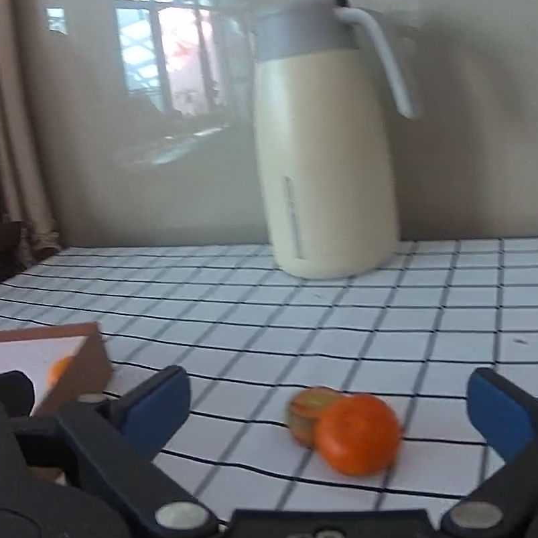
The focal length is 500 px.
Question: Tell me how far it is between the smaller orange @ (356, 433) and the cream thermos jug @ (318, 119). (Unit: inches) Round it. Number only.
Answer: 12

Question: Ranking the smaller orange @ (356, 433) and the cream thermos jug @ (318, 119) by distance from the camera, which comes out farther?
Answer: cream thermos jug

